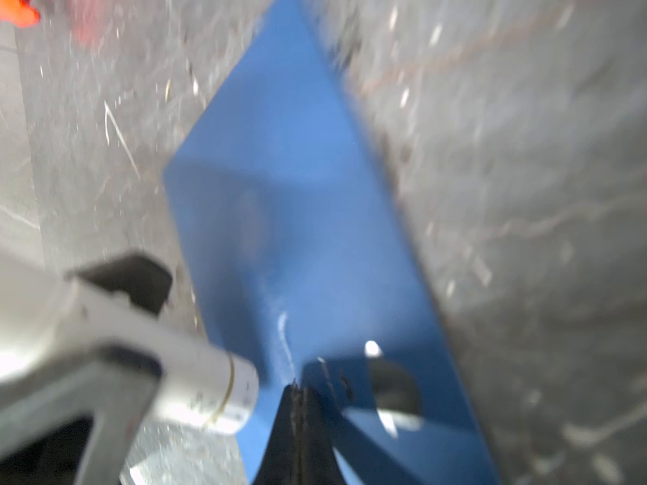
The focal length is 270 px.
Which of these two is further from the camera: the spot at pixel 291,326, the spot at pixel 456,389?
The spot at pixel 291,326
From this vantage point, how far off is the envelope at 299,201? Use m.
0.088 m
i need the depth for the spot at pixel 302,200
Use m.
0.087 m
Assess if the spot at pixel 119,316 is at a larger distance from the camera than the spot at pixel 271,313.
No
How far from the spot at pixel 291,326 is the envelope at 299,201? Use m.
0.042 m
